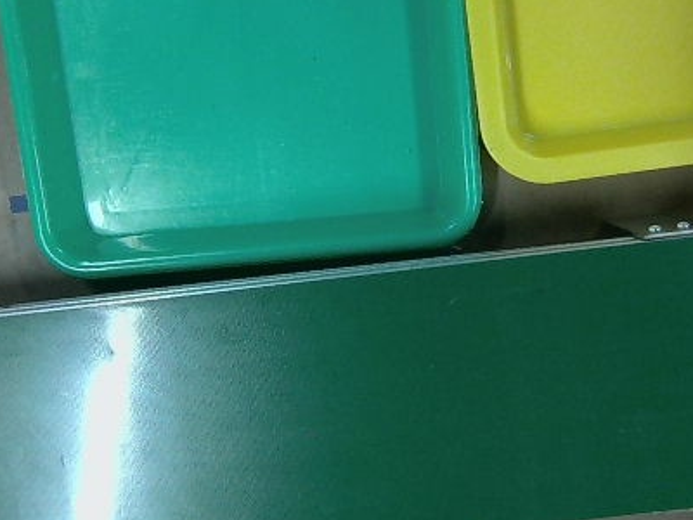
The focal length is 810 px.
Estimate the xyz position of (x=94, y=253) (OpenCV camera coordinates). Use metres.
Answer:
(-0.144, -0.004, 0.476)

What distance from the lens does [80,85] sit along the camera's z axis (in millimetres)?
474

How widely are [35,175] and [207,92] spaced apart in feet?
0.345

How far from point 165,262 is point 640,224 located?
26.7 centimetres

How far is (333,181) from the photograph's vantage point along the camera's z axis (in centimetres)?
47.5

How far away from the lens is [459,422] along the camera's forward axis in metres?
0.427

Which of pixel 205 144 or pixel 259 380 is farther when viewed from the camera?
pixel 205 144

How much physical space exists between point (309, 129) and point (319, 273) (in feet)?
0.324

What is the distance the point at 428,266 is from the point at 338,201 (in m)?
0.089

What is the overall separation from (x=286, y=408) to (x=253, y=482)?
0.046 m

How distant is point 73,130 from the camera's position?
479mm

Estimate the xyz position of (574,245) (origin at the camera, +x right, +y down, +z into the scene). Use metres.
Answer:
(0.118, -0.008, 0.409)

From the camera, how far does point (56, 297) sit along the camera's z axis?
503mm

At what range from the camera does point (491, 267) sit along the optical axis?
0.409 m

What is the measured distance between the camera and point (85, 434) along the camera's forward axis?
442mm

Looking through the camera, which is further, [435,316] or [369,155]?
[369,155]

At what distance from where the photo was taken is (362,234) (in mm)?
458

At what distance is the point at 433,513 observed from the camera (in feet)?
1.433

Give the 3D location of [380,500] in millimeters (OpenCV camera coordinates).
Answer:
(18, 130, 438)

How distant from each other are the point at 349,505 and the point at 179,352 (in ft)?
0.403

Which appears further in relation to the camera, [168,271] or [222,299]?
[168,271]
